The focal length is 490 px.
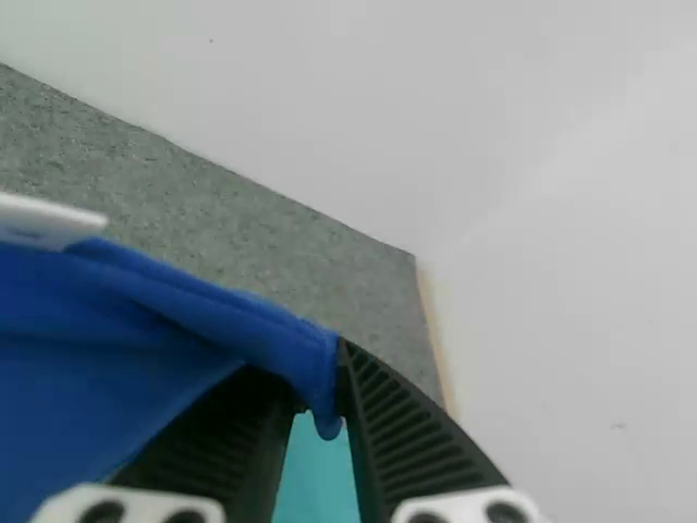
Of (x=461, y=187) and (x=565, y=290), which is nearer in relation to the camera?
(x=565, y=290)

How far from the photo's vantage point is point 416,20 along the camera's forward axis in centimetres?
48.0

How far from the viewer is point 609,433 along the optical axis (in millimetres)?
473

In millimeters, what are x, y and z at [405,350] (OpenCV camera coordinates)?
(57, 106, 591)

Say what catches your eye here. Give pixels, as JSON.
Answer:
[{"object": "white tag", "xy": [44, 223]}]

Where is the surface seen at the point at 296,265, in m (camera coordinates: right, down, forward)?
(-0.070, 0.003, 0.558)

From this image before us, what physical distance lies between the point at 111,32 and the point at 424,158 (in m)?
0.35

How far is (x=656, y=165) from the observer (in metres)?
0.51

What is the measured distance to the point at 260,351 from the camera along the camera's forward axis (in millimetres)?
118

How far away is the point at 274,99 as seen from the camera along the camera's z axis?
529 millimetres

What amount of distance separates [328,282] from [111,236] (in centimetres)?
23.5

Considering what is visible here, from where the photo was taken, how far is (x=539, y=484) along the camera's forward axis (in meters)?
0.51

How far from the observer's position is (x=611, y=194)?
0.54 m

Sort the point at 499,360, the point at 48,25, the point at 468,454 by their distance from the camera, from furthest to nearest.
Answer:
the point at 499,360 → the point at 48,25 → the point at 468,454

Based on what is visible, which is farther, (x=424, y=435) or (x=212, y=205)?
(x=212, y=205)

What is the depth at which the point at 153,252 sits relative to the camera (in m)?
0.45

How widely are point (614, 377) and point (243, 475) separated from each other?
0.49 m

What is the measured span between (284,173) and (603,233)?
369mm
